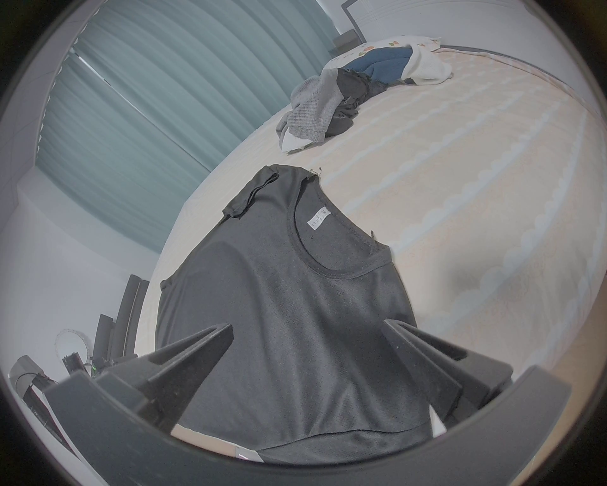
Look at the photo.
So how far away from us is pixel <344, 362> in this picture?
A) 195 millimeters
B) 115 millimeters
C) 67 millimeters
B
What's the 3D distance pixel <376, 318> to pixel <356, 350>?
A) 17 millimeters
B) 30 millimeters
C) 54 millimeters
B
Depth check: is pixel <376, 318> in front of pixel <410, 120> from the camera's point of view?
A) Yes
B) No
A
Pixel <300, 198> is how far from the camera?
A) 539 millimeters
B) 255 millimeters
B
